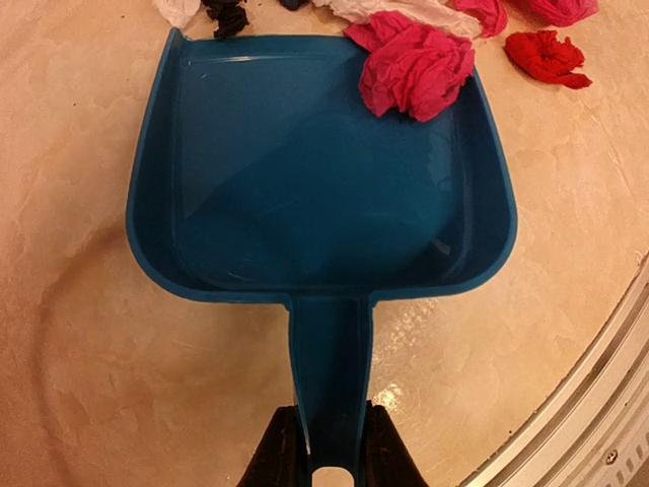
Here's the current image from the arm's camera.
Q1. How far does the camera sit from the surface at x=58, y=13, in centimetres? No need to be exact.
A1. 12 cm.

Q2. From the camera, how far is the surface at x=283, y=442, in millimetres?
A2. 69 mm.

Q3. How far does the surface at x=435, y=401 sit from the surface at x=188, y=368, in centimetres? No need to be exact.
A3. 10 cm.

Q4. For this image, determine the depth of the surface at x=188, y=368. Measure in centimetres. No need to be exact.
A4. 13 cm.

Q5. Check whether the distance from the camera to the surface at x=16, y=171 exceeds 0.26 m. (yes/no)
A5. No.

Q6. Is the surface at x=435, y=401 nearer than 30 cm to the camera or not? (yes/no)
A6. Yes.

